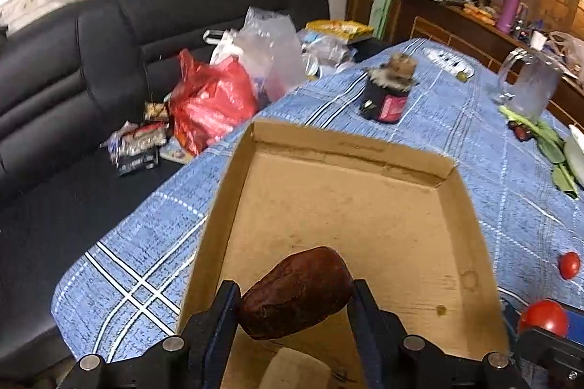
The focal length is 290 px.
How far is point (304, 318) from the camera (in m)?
0.102
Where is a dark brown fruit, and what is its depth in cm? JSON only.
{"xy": [308, 287], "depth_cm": 10.1}
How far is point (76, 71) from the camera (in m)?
0.629
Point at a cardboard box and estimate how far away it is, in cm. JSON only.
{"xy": [393, 208], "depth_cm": 25.3}
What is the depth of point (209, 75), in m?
0.657
